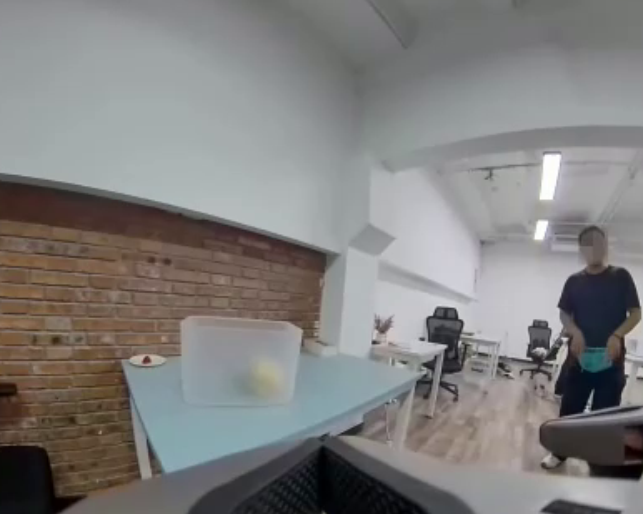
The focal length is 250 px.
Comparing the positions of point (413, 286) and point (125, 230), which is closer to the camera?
point (125, 230)

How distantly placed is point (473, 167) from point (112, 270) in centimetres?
353.5

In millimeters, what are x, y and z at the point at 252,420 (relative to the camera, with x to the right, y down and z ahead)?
(-177, 410, 532)

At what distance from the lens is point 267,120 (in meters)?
1.32

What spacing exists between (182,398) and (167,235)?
2.407 ft

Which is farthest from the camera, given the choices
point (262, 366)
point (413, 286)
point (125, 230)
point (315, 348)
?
point (413, 286)

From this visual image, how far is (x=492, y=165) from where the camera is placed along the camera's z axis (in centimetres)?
274.7

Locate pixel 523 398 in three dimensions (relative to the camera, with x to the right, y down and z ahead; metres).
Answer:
(2.720, 1.697, 2.452)

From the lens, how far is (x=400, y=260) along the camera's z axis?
2.32 meters

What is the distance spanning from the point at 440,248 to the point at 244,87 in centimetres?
288.3

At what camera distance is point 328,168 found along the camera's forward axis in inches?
65.65

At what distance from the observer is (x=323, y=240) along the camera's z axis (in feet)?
5.24

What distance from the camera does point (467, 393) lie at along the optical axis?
8.682ft

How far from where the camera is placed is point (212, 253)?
1.18 meters

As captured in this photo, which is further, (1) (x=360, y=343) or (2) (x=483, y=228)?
(2) (x=483, y=228)

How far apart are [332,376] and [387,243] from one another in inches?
45.26

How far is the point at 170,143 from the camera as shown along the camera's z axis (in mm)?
944

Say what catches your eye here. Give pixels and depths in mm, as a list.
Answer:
- basket [240,360]: 603 mm
